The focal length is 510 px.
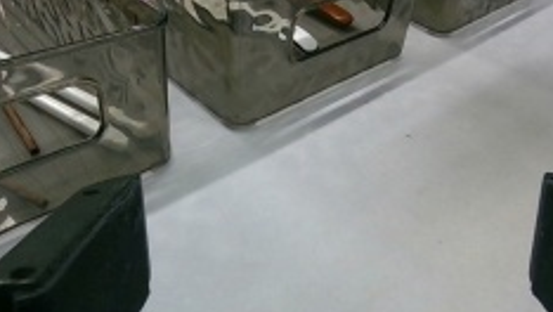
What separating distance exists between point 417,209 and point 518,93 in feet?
0.470

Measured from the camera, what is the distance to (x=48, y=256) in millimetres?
69

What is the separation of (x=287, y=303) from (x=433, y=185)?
0.105 metres

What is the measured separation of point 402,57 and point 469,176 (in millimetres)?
120

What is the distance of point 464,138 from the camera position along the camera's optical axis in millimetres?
290

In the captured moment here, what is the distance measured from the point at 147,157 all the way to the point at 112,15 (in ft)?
0.232

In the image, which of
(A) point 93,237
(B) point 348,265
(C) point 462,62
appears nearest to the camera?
(A) point 93,237

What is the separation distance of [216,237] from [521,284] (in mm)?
133

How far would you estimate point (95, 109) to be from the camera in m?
0.276

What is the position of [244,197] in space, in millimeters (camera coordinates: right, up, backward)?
(-15, -20, -244)

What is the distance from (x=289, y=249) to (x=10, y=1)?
0.944ft

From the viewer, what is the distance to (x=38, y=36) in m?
0.340

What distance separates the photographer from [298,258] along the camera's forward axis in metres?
0.218

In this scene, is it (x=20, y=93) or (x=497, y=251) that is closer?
(x=20, y=93)

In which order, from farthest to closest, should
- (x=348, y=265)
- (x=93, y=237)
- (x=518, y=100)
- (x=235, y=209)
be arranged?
(x=518, y=100) → (x=235, y=209) → (x=348, y=265) → (x=93, y=237)

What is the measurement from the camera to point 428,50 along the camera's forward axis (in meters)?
0.367

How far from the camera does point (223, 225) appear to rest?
229 mm

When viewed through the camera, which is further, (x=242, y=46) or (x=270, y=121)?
(x=270, y=121)

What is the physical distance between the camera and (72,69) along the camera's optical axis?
7.62 inches

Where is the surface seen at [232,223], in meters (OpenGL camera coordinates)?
(-0.019, -0.030, -0.231)

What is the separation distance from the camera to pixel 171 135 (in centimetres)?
27.4

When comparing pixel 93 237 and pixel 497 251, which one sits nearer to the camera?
pixel 93 237

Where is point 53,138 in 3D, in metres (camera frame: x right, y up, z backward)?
(-0.112, 0.009, -0.263)
